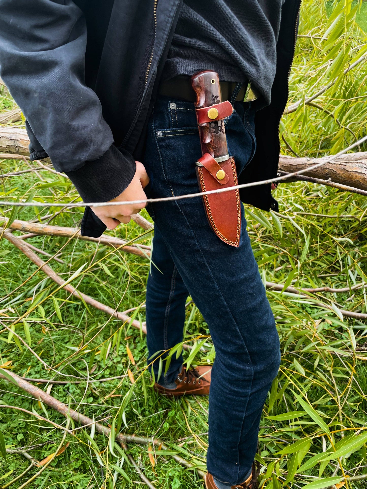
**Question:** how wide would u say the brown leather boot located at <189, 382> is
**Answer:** ~8.8 centimetres

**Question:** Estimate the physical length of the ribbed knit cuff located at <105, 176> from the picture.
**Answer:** ~10.2 centimetres

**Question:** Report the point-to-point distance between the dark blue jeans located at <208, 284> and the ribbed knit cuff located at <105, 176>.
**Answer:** ~25.4 centimetres

